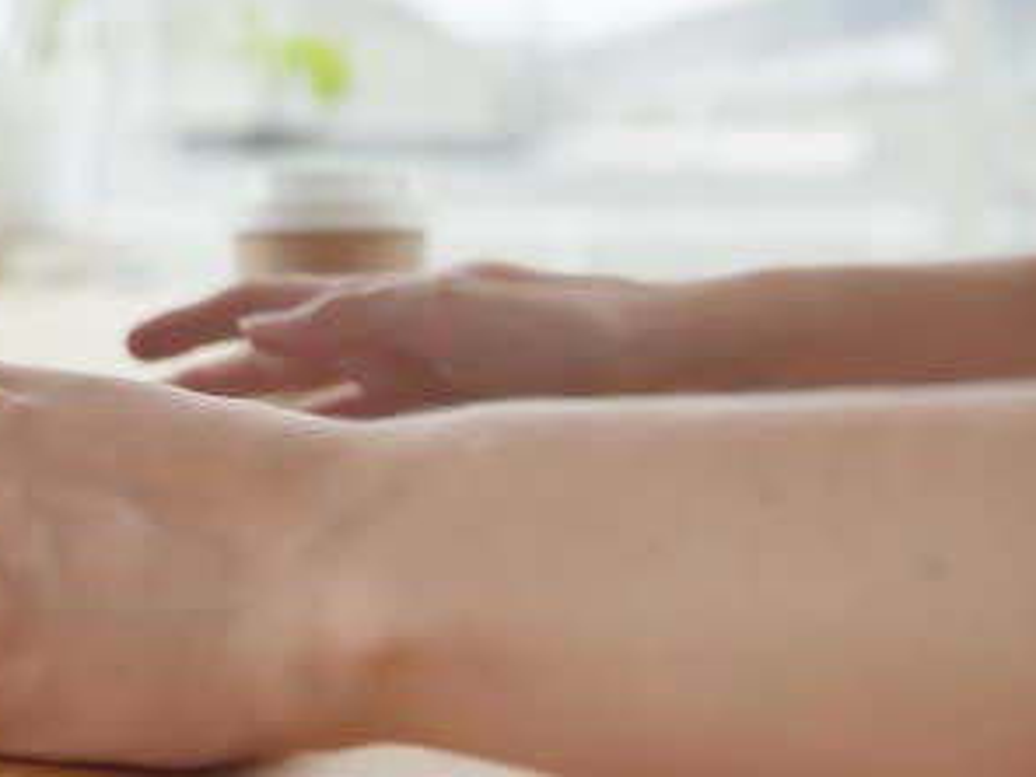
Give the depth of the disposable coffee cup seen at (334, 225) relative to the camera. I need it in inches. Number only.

50.8

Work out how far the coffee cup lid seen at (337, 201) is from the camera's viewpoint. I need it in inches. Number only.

51.0

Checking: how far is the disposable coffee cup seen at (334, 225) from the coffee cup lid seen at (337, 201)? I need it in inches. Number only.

0.5

